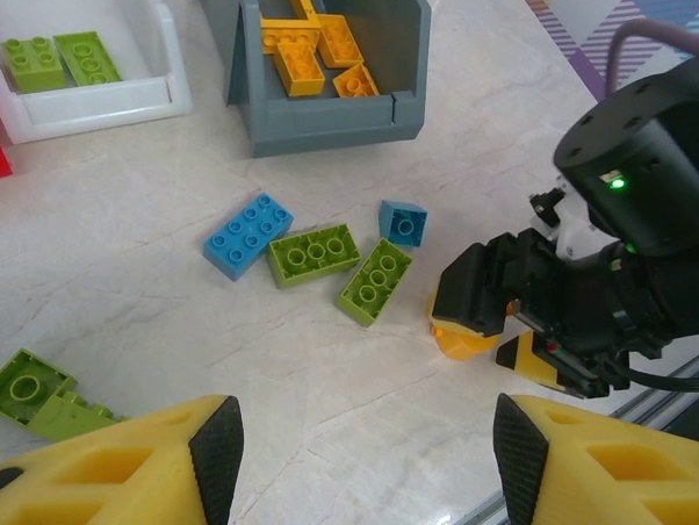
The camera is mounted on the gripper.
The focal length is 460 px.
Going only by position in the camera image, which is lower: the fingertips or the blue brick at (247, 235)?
The fingertips.
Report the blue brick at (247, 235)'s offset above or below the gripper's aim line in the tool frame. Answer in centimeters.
Down by 6.4 cm.
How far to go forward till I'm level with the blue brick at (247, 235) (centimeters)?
23.2 cm.
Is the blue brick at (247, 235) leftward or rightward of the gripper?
Left.
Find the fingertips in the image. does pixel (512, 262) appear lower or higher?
Higher.
